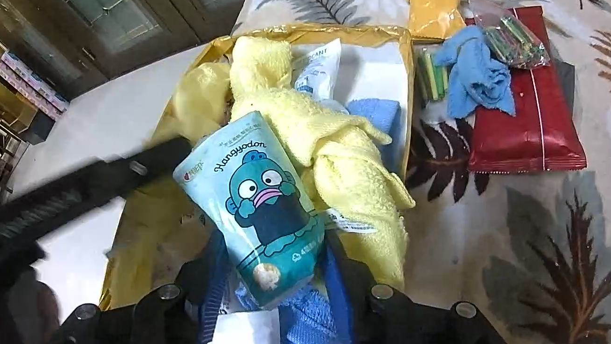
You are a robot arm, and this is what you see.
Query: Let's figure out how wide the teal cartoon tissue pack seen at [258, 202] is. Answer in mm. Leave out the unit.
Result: 39
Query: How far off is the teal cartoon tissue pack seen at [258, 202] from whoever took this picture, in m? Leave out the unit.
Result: 0.114
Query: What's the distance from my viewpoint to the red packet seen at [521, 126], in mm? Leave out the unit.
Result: 129
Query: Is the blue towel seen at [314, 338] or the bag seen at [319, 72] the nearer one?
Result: blue towel
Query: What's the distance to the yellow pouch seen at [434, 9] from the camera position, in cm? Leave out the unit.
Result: 19.4
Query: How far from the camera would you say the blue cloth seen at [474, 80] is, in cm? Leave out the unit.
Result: 14.2
